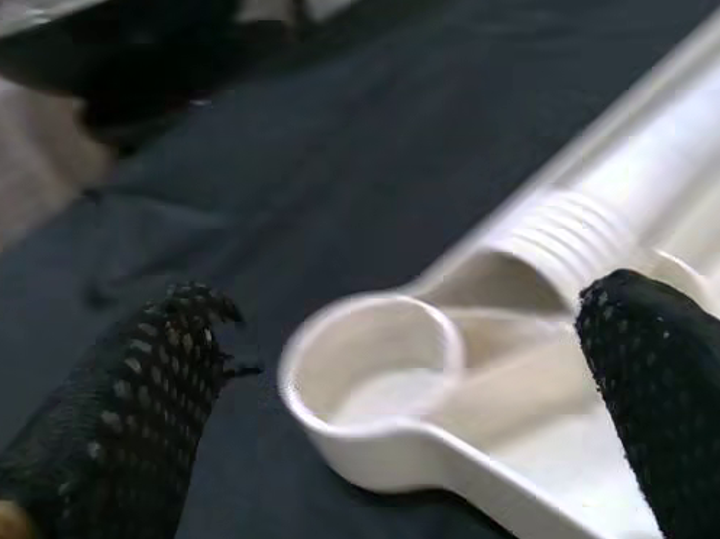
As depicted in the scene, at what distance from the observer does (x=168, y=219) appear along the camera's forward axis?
1.148ft

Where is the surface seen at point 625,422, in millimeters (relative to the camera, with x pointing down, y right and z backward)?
(23, 39, -86)

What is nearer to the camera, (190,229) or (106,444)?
(106,444)

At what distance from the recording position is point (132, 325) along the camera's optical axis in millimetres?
79

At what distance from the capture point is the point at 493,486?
0.139 m

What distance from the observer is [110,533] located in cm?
6.0

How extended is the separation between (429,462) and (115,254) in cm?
24.9

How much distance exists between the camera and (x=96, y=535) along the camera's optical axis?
5.9cm

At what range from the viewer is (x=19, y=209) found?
0.794 meters

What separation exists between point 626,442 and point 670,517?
0.012 m

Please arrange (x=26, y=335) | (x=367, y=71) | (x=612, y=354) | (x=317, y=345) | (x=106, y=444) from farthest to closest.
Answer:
(x=367, y=71), (x=26, y=335), (x=317, y=345), (x=612, y=354), (x=106, y=444)

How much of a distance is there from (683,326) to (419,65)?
0.382m

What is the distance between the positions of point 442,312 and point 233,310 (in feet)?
0.294

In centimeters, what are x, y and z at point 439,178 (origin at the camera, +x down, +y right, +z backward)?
(-4.5, 4.0, -30.1)

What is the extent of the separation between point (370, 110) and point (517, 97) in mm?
96

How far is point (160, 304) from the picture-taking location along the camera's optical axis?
0.280 feet

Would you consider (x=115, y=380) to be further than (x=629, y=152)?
No

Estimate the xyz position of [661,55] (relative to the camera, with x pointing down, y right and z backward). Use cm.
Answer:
(-12.0, 17.0, -33.8)

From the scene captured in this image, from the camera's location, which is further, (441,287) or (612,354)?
(441,287)

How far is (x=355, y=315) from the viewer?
0.628 feet

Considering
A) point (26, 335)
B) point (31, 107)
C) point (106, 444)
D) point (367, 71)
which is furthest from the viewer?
point (31, 107)

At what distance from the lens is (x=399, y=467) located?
6.17 inches
